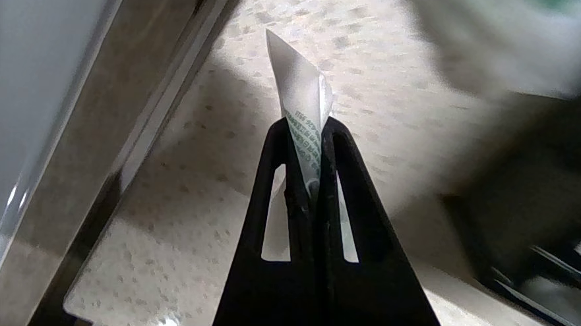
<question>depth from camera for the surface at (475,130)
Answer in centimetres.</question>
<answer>It's 17.1 cm away.</answer>
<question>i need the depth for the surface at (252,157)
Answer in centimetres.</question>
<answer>Looks like 17.1 cm.</answer>
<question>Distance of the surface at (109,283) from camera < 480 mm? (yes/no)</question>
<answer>yes</answer>
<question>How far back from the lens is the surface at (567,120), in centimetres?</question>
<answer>Maybe 16.9 cm.</answer>
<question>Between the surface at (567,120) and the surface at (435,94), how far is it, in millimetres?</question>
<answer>Best guess: 54 mm.</answer>
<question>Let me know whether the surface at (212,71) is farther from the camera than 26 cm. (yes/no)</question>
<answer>no</answer>
